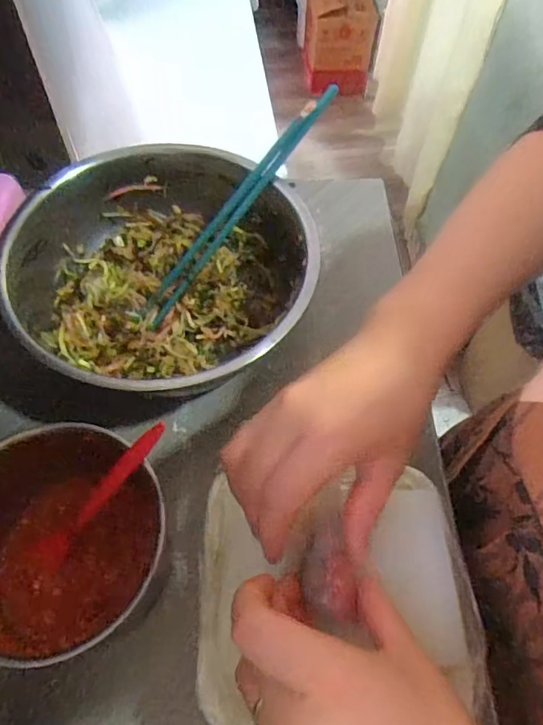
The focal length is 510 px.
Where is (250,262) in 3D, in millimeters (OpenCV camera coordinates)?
(-18, -86, 436)

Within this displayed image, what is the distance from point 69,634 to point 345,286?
32.8 centimetres

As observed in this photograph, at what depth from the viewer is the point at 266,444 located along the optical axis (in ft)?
0.79

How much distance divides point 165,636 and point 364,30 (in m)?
2.37

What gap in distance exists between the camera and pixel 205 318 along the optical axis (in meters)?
0.40

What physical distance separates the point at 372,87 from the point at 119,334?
2.16 meters

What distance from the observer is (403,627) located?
23.1 centimetres

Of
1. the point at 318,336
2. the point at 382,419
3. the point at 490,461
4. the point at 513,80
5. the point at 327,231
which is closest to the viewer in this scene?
the point at 382,419

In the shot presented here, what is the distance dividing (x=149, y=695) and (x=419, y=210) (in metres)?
1.55

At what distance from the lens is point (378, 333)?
0.26m

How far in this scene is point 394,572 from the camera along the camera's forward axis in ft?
0.94

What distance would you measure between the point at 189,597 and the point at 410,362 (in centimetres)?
20.3

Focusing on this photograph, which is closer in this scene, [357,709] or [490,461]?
[357,709]

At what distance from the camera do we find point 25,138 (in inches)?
17.23

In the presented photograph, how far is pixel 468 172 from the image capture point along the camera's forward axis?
1.35 m

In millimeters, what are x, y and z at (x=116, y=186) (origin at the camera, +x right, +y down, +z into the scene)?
(-128, -146, 421)

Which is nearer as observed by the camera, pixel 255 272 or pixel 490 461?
pixel 490 461

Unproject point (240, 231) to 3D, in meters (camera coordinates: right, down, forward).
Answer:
(-0.027, -0.112, 0.439)

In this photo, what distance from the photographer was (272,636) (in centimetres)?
20.0

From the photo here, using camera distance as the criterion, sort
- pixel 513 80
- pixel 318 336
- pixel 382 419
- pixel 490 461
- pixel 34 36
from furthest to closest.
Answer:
pixel 513 80 > pixel 34 36 > pixel 318 336 > pixel 490 461 > pixel 382 419

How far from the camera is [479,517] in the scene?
1.202ft

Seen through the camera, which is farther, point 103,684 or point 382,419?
point 103,684

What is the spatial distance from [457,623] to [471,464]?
14.7 centimetres
